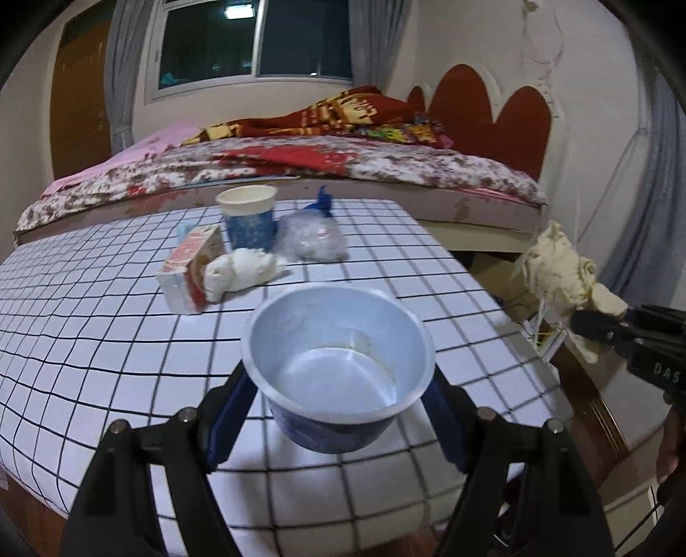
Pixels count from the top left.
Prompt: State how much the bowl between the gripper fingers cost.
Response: I can't tell the bowl's price from the photo.

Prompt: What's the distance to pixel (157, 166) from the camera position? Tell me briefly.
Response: About 470 millimeters.

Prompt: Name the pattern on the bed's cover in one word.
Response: Floral

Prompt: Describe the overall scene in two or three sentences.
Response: A gripper's dark fingers reach in from the bottom of the view around a pale bowl on a table, with a paper cup, a small box, a white crumpled item and a clear plastic bag behind it. Beyond the table is a bed with a floral cover and rumpled blankets, below a window with grey curtains. At the right edge, part of another black device and a hand can be seen.

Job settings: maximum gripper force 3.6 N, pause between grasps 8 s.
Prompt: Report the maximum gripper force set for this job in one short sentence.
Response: The maximum gripper force is 3.6 N.

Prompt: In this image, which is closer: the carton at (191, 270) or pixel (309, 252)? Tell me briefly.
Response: The carton at (191, 270) is closer to the camera.

